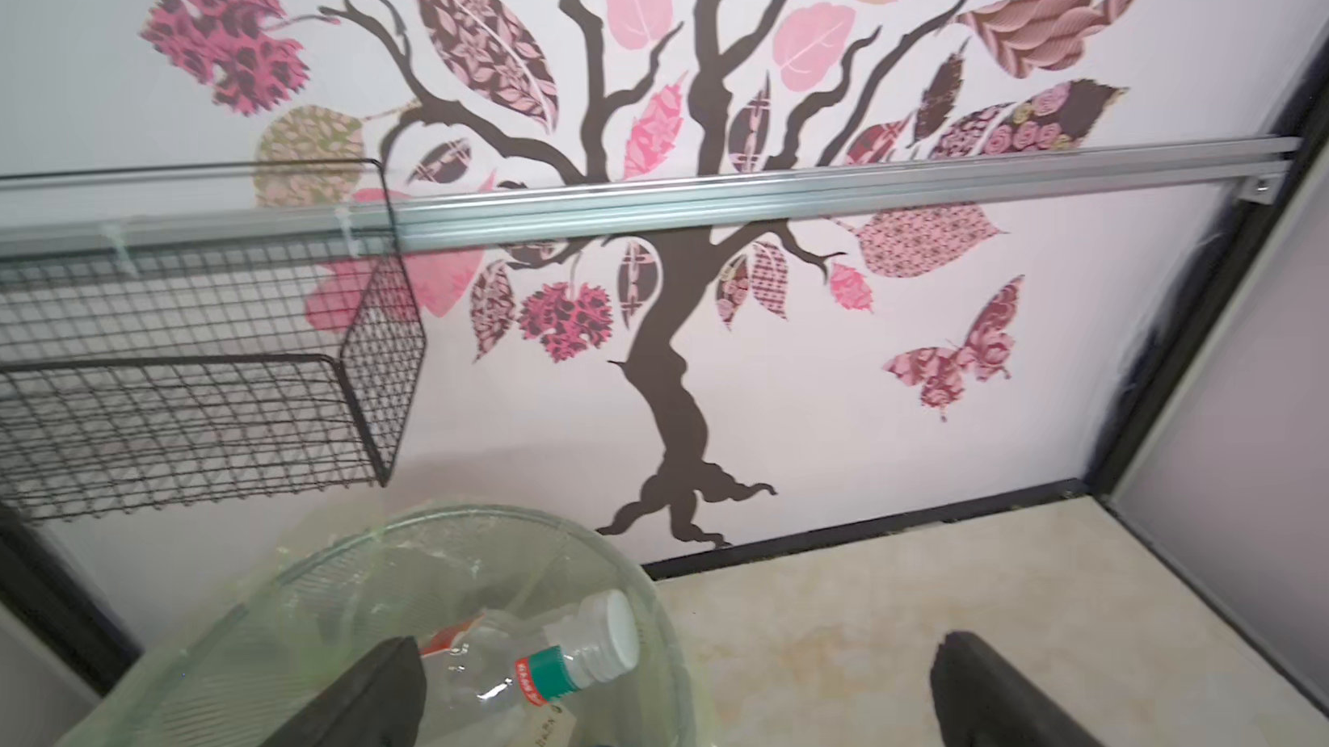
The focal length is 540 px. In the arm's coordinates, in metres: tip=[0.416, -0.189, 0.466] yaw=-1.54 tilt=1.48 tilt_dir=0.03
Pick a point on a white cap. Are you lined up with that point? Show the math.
White cap: at (585, 650)
Going straight down, the gripper lands: below the picture
Offset right in the picture ≈ -0.041 m
Offset up in the picture ≈ 0.111 m
Picture right, in the arm's axes = (cos(yaw), sin(yaw)) = (cos(-1.54), sin(-1.54)) = (0.031, -1.000)
Picture up, in the arm's axes = (-sin(yaw), cos(yaw)) = (1.000, 0.031)
Move = offset right × picture right + offset up × picture up = -0.041 × (0.031, -1.000) + 0.111 × (1.000, 0.031) = (0.110, 0.044) m
Target = tip + move = (0.416, -0.189) + (0.110, 0.044) = (0.526, -0.145) m
Length of the move = √(0.110² + 0.044²) = 0.118 m
Lined up (within 0.02 m)? 0.118 ≥ 0.02, so no
